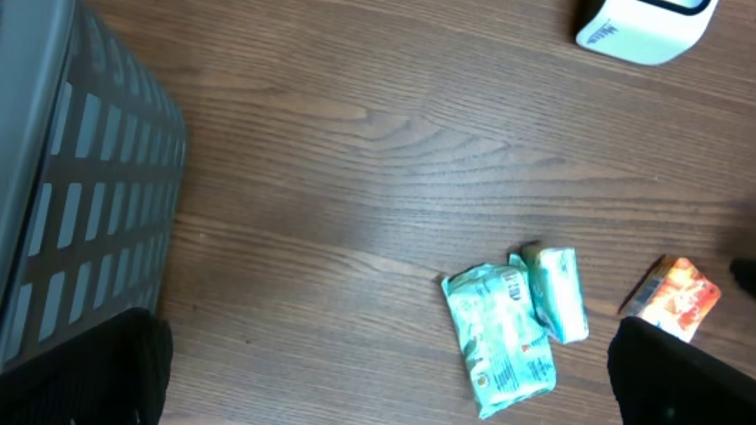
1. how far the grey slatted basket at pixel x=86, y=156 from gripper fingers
0.160m
